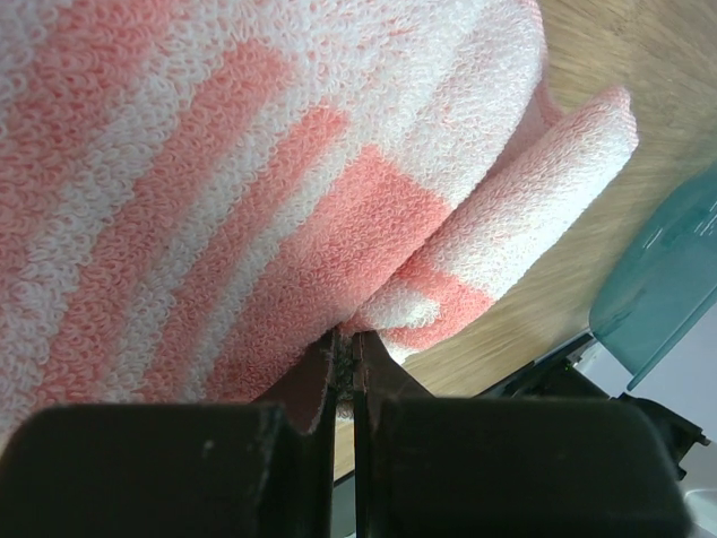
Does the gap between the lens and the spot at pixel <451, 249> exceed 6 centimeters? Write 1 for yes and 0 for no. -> 1
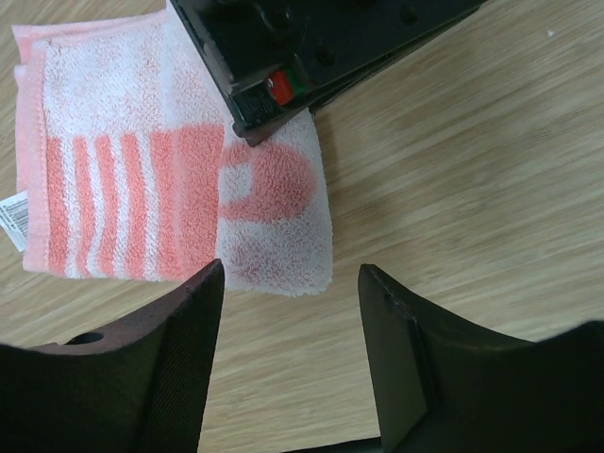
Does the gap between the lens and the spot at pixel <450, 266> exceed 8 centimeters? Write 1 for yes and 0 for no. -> 1
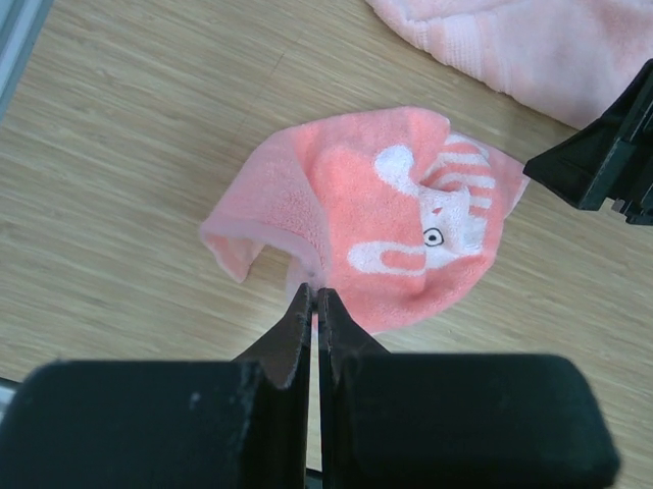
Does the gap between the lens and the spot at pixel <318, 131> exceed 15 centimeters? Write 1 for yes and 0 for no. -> 1
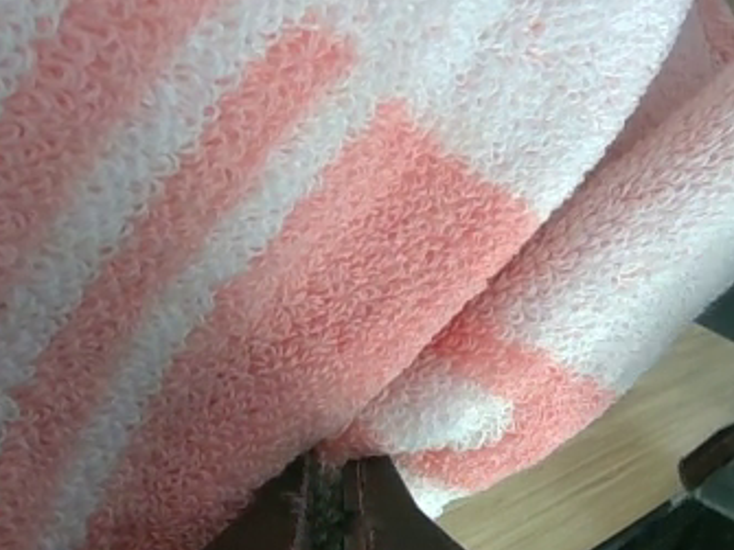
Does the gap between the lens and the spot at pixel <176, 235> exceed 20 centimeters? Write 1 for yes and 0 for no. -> 0
